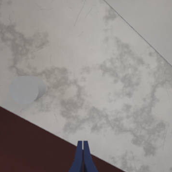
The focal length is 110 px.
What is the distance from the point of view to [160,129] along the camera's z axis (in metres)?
0.183

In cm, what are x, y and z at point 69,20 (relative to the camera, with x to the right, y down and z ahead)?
(-2.3, -9.4, 16.1)

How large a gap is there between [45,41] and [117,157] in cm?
21.4

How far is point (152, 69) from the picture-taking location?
0.174m

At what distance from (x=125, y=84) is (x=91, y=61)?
2.51 inches

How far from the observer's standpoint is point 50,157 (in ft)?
1.260

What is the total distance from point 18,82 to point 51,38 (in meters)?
0.076

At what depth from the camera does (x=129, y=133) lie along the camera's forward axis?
180 mm

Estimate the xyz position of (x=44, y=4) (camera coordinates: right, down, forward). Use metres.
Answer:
(-0.057, -0.114, 0.157)

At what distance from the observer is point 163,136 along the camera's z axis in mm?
184

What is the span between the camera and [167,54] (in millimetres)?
172

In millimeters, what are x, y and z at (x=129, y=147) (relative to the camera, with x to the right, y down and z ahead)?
(70, 100, 182)

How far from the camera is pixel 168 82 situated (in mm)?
177

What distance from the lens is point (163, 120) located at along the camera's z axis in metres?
0.182

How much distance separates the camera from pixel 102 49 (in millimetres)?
167
